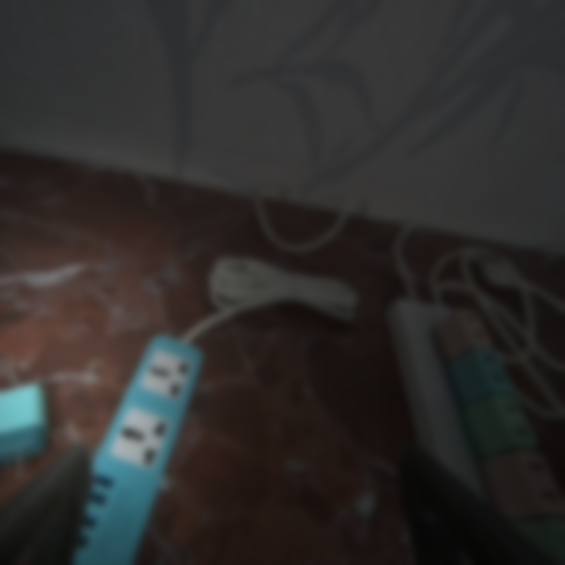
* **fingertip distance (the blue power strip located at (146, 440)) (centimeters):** 18
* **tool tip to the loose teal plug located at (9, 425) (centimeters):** 22
